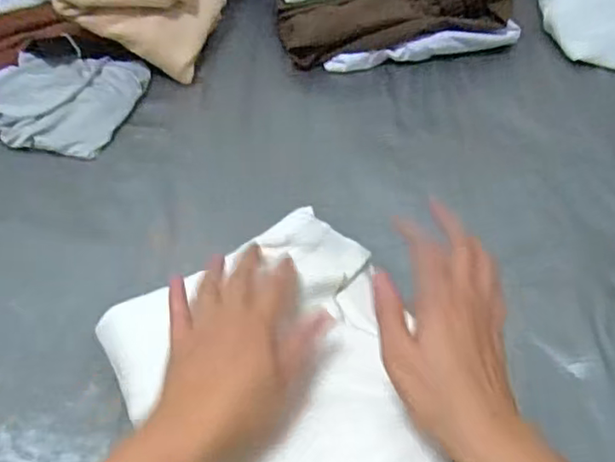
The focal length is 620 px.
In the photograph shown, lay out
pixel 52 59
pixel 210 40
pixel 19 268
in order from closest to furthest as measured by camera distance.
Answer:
pixel 19 268 → pixel 52 59 → pixel 210 40

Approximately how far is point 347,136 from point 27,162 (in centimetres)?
33.2

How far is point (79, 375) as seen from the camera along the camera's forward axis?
0.498 m

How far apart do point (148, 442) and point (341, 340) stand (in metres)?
0.179

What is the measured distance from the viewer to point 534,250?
1.872 ft

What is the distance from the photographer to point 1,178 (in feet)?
2.087

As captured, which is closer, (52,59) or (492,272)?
(492,272)

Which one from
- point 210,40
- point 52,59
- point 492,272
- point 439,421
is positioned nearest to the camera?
point 439,421

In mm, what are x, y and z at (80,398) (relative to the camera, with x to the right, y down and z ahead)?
(-175, 130, 488)

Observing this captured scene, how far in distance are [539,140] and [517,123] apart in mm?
35

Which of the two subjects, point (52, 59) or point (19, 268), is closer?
point (19, 268)

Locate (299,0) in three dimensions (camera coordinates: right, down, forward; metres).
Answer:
(-0.009, -0.283, 0.764)

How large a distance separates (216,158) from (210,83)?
121mm

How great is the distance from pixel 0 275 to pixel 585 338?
514mm

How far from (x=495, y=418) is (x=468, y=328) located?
0.053 m

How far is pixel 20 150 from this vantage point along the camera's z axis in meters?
0.655

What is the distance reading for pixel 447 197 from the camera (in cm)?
62.3

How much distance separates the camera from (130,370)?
46.7 cm

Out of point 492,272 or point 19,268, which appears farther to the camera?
point 19,268

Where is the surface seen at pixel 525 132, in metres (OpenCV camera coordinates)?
(0.241, -0.109, 0.670)

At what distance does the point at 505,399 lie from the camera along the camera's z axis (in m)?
0.348

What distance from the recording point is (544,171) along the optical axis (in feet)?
2.075

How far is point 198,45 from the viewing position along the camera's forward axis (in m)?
0.732
